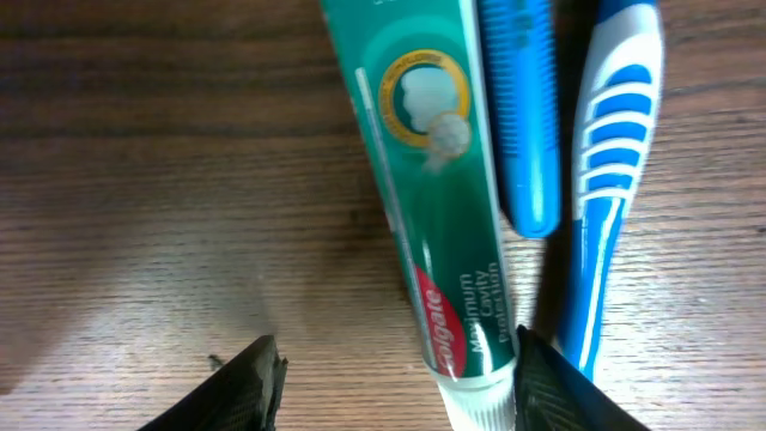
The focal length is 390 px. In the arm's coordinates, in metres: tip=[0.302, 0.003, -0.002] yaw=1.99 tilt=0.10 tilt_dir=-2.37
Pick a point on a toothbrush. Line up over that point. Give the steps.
Toothbrush: at (618, 103)
Going straight down, the gripper lands at: (380, 332)
Gap right in the image ≈ 0.044 m
Gap up in the image ≈ 0.060 m
Image right, in the arm's axes = (cos(yaw), sin(yaw)) = (cos(1.99), sin(1.99)) = (-0.407, 0.913)
Image up, in the arm's axes = (-sin(yaw), cos(yaw)) = (-0.913, -0.407)
Move = gap right · image right + gap up · image up = 0.044 · (-0.407, 0.913) + 0.060 · (-0.913, -0.407) = (-0.073, 0.016) m
Goal = tip + move = (0.302, 0.003) + (-0.073, 0.016) = (0.229, 0.019) m
Distance to move = √((-0.073)² + 0.016²) = 0.075 m
Already lined up (within 0.02 m)? 0.075 ≥ 0.02, so no
